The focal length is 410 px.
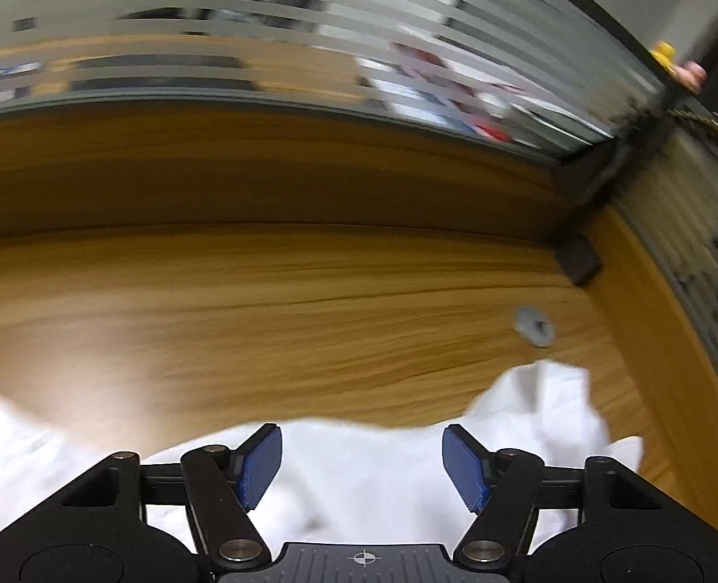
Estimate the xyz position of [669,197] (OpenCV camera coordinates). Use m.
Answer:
(0.421, -0.139, 0.437)

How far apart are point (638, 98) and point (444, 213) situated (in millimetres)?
299

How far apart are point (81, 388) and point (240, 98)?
0.794ft

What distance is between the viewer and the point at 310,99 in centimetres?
31.2

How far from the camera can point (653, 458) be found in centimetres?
38.5

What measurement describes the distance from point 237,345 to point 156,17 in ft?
0.844

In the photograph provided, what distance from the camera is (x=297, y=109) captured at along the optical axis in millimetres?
308

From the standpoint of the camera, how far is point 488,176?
44.0 cm

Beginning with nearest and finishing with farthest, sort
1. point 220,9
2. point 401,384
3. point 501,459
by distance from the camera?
point 501,459
point 220,9
point 401,384

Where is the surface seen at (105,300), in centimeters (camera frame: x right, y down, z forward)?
(-20.3, 0.4, 28.6)

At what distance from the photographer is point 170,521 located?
195mm

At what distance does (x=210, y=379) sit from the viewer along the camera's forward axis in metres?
0.281

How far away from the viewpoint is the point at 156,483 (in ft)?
0.242

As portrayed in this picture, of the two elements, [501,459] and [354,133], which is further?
[354,133]

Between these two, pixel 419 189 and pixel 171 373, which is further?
pixel 419 189

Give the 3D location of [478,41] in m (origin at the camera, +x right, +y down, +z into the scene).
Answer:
(0.104, -0.228, 0.312)

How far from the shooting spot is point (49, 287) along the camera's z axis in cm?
27.0

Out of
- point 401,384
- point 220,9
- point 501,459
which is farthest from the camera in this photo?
point 401,384

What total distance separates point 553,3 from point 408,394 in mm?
382

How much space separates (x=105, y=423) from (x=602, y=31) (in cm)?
55.4

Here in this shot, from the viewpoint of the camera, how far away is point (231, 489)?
0.070m

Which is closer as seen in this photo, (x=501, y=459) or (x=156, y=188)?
(x=501, y=459)

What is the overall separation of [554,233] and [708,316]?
0.881 ft
